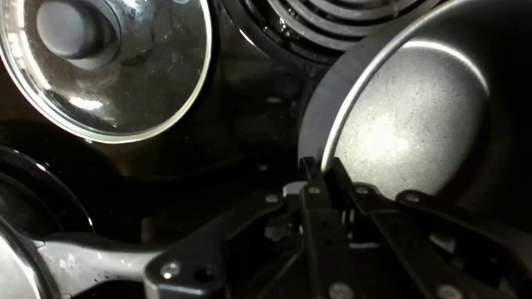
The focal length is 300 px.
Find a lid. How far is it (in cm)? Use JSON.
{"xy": [106, 58], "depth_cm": 27.3}
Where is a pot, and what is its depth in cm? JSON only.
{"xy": [418, 109], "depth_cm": 21.7}
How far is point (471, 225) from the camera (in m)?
0.10
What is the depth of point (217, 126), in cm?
28.9
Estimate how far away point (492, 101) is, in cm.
21.6
